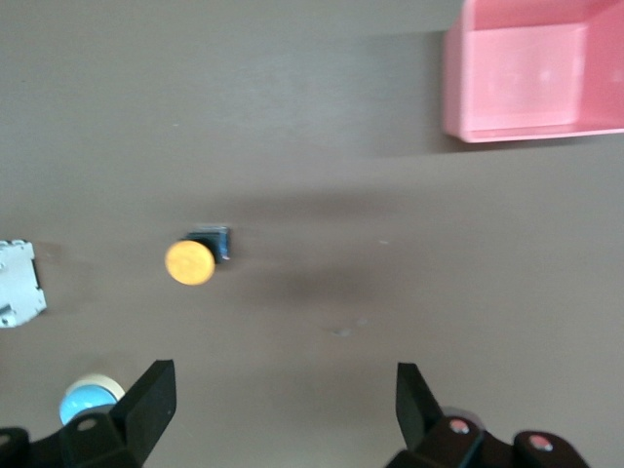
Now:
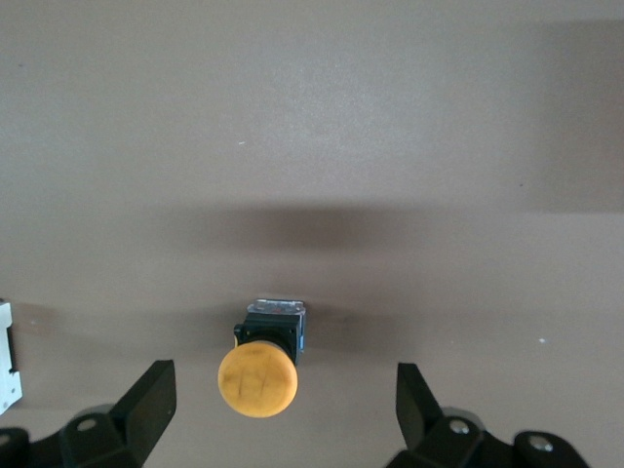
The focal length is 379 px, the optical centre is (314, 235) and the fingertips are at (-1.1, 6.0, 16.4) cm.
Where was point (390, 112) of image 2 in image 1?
[268, 99]
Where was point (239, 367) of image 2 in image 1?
[177, 254]
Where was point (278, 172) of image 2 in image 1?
[201, 142]
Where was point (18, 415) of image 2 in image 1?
[45, 319]
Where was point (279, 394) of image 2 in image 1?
[204, 269]
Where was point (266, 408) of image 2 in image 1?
[196, 277]
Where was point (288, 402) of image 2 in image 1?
[210, 274]
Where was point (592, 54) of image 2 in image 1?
[394, 55]
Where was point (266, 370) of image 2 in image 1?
[194, 256]
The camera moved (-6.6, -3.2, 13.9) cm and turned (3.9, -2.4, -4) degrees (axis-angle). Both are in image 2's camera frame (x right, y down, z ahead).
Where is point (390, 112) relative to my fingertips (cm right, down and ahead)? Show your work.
Same point in image 1: (268, 99)
Lens distortion: small
With the camera's turn undone = (268, 99) rotated by (-3.9, 2.4, 4) degrees = (293, 126)
Shift in x = 293 - 390 = -97 px
Pixels from centre = 293 - 314 = -21 px
Depth = (focal length * move right - pixels from centre * move ahead) / shift = (379 * (-6.6) - (-21) * 13.9) / (-97) = (-2501.4 - (-291.9)) / (-97) = -2209.5 / (-97) = 22.8 cm
Right of the camera = (x - centre x) * depth / focal length = (390 - 314) * 22.8 / 379 = 4.6 cm
Down from the camera = (y - centre y) * depth / focal length = (112 - 235) * 22.8 / 379 = -7.4 cm
Offset = (right, down, depth) - fingertips = (4.6, -7.4, 22.8) - (-1.1, 6.0, 16.4) = (5.7, -13.4, 6.4) cm
Would the fingertips close on that exact spot? no
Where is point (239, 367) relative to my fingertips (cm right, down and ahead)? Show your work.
Same point in image 1: (177, 254)
Lens distortion: small
With the camera's turn undone = (177, 254) rotated by (-3.9, 2.4, 4) degrees = (192, 271)
Shift in y = 271 - 367 = -96 px
Pixels from centre = 271 - 235 = 36 px
Depth = (focal length * move down - pixels from centre * move ahead) / shift = (379 * (-3.2) - 36 * 13.9) / (-96) = (-1212.8 - 500.4) / (-96) = -1713.2 / (-96) = 17.8 cm
Right of the camera = (x - centre x) * depth / focal length = (239 - 314) * 17.8 / 379 = -3.5 cm
Down from the camera = (y - centre y) * depth / focal length = (367 - 235) * 17.8 / 379 = 6.2 cm
Offset = (right, down, depth) - fingertips = (-3.5, 6.2, 17.8) - (-1.1, 6.0, 16.4) = (-2.4, 0.2, 1.4) cm
Would the fingertips close on that exact spot? maybe
